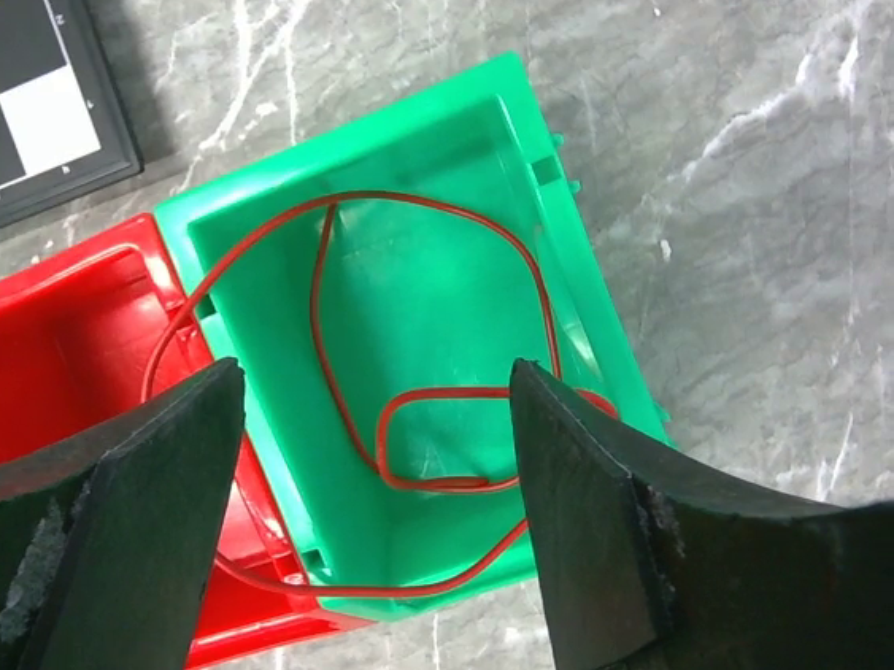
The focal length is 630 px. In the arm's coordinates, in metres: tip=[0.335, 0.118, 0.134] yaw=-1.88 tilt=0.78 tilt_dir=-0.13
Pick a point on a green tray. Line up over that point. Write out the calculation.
Green tray: at (429, 299)
Where the gripper would land: (437, 308)
Gap right in the picture ≈ -0.003 m
Gap up in the picture ≈ 0.004 m
Picture right, in the arm's axes = (cos(yaw), sin(yaw)) = (cos(-1.88), sin(-1.88)) = (-0.304, -0.953)
Picture up, in the arm's axes = (-sin(yaw), cos(yaw)) = (0.953, -0.304)
Move = gap right × picture right + gap up × picture up = -0.003 × (-0.304, -0.953) + 0.004 × (0.953, -0.304) = (0.005, 0.002) m
New position = tip + move = (0.335, 0.118) + (0.005, 0.002) = (0.340, 0.120) m
Distance to move = √(0.005² + 0.002²) = 0.005 m
Lined up already (within 0.02 m)? 0.005 < 0.02, so yes
